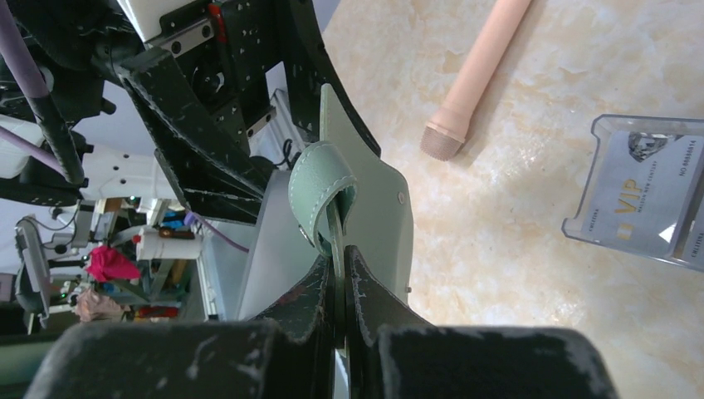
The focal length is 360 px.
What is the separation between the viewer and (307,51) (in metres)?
0.22

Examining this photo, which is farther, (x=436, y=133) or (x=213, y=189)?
(x=436, y=133)

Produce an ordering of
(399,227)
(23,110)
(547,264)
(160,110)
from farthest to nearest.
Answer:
(547,264) > (23,110) > (399,227) > (160,110)

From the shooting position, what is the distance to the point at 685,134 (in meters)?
0.25

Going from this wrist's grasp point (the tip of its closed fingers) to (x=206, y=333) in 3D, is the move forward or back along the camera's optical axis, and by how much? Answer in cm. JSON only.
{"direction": "back", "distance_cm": 11.6}

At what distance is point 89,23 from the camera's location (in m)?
0.20

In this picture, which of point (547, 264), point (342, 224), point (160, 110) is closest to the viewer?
point (342, 224)

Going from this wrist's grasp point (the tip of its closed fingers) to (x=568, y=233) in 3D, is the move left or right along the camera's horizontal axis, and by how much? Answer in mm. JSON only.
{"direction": "right", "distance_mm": 181}

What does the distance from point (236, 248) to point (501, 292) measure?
26.59 inches

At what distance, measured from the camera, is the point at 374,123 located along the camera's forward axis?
554 millimetres

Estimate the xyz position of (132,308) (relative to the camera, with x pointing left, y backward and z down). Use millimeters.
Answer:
(2224, -3596, 1079)

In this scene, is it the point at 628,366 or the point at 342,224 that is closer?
the point at 342,224

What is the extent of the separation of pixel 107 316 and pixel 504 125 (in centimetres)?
348.0

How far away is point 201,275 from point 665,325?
1038 mm

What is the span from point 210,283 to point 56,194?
1.946 feet

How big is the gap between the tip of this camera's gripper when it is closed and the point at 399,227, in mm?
54

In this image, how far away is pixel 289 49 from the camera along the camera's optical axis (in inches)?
8.84

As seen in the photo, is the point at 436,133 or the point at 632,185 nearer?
the point at 632,185

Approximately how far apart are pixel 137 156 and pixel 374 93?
0.35 metres

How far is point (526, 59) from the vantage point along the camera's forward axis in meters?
0.38

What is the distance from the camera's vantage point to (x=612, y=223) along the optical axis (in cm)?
27.2

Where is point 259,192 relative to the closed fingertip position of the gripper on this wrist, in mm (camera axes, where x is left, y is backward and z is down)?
(45, -40, -25)

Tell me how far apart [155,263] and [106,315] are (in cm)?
66.0

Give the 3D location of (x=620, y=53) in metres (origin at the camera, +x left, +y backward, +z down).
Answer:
(-0.236, -0.312, -0.130)

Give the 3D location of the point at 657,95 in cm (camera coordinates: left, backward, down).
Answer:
(-24.8, -28.9, -8.7)

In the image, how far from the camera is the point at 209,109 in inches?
8.20

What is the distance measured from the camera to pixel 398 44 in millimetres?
531
